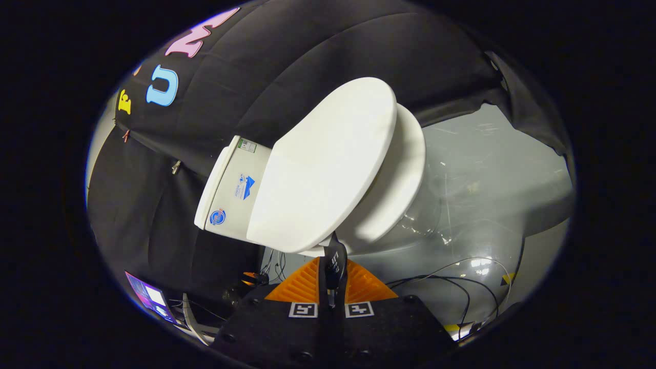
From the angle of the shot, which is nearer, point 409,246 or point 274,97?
point 409,246

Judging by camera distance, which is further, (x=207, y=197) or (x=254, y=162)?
(x=254, y=162)

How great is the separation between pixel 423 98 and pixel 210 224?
85.8 centimetres

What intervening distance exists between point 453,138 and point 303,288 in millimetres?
645

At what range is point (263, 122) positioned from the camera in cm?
66.6

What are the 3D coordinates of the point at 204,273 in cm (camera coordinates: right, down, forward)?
(-91.7, 68.2, 79.5)

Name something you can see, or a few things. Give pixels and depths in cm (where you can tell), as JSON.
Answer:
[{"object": "glossy grey floor", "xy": [487, 169]}, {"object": "smooth white oval toilet lid", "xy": [328, 164]}, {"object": "white oval seat", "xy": [397, 192]}, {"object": "white ceramic tank", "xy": [230, 197], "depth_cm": 42.7}]

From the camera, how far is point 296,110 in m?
0.601

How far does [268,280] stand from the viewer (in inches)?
41.84

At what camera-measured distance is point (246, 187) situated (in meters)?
0.466

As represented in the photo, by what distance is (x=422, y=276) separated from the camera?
385mm

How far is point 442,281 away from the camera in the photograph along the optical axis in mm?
329

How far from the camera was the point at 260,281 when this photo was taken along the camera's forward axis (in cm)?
103.0

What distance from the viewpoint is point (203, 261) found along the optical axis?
82.7 centimetres

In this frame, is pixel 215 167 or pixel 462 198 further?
pixel 215 167

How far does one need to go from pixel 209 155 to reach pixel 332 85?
0.950 m

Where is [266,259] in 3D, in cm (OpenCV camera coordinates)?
(-53.4, 63.4, 118.2)

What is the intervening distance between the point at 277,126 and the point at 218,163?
13.09 inches
